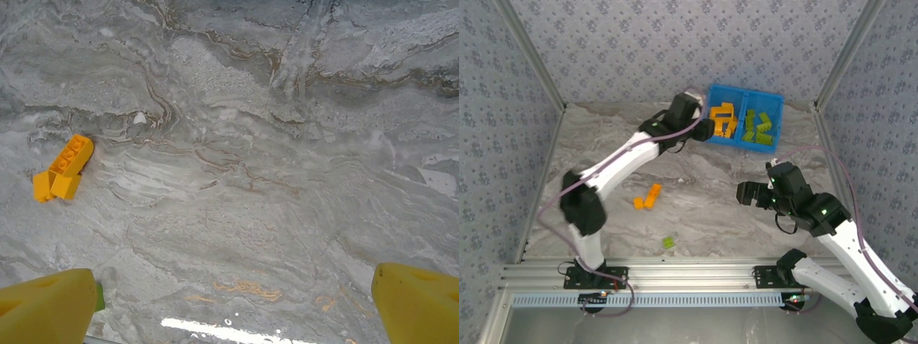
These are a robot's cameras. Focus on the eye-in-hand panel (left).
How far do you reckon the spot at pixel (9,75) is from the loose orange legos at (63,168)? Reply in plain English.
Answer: From the spot at pixel (9,75) to the loose orange legos at (63,168) it is 0.283 m.
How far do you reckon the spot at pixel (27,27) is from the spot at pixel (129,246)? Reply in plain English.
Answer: From the spot at pixel (27,27) to the spot at pixel (129,246) it is 0.484 m.
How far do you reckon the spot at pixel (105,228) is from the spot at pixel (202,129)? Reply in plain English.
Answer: From the spot at pixel (105,228) to the spot at pixel (202,129) it is 0.189 m.
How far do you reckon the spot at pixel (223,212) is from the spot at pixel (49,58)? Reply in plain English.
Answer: From the spot at pixel (223,212) to the spot at pixel (49,58) it is 0.431 m.
